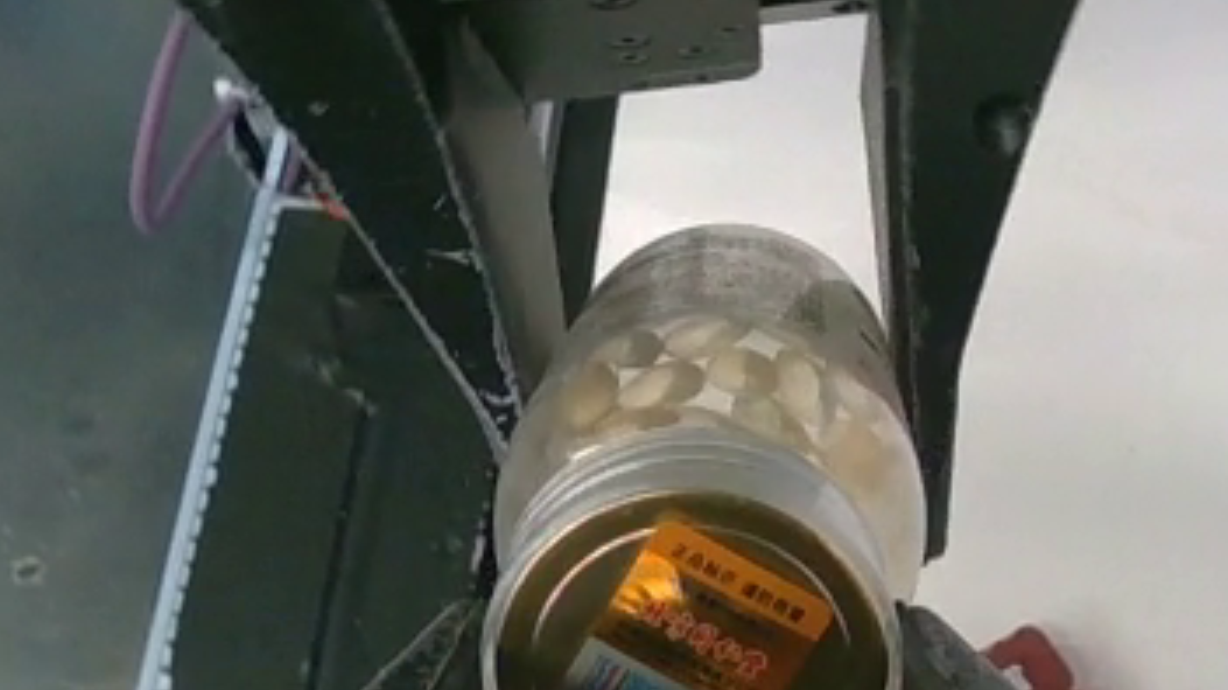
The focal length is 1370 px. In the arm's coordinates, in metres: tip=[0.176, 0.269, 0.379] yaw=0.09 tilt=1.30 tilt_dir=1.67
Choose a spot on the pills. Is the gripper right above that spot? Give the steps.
Pills: pixel (708, 383)
Where the gripper would land: (697, 636)
Error right in the image: about 0.002 m
Error up in the image: about 0.023 m
Image right, in the arm's axes = (cos(yaw), sin(yaw)) = (cos(0.09), sin(0.09)) = (0.996, 0.090)
Image up, in the arm's axes = (-sin(yaw), cos(yaw)) = (-0.090, 0.996)
Move = error right * image right + error up * image up = 0.002 * (0.996, 0.090) + 0.023 * (-0.090, 0.996) = (0.000, 0.023) m
Target = tip + move = (0.176, 0.269) + (0.000, 0.023) = (0.176, 0.292) m
Distance to move = sqrt(0.000^2 + 0.023^2) = 0.023 m
Lined up (within 0.02 m)? 0.023 >= 0.02, so no
